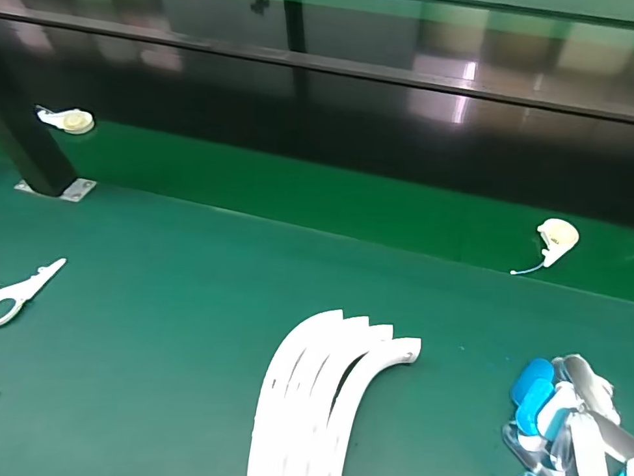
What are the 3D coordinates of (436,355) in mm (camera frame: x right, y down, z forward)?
(128, 121, 433)

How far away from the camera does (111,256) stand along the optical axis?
0.534m

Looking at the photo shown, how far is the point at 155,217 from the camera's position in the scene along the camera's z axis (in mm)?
559

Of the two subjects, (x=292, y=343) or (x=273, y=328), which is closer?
(x=292, y=343)

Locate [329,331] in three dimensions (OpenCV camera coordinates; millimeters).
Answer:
(15, 89, 411)

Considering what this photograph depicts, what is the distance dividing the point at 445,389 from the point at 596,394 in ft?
0.483

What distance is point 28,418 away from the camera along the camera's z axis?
437 millimetres

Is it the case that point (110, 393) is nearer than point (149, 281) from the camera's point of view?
Yes

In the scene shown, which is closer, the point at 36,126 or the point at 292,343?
the point at 292,343

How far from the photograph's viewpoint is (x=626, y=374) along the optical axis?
39.5 centimetres

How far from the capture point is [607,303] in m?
0.428

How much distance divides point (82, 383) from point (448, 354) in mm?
372

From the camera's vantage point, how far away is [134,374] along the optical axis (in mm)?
466

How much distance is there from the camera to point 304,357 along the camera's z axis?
1.298 ft

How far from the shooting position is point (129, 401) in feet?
1.476

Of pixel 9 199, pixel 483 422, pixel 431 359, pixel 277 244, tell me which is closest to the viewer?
pixel 483 422

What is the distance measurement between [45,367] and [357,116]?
4.578ft

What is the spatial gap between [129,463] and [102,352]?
0.116m

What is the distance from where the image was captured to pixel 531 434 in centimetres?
37.5

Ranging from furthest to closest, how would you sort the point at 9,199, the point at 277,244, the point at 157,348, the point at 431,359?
the point at 9,199, the point at 277,244, the point at 157,348, the point at 431,359

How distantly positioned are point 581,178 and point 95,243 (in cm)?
231.3

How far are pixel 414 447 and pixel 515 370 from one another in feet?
0.415

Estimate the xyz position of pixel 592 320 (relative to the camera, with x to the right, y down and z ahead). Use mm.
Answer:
(301, 90, 425)
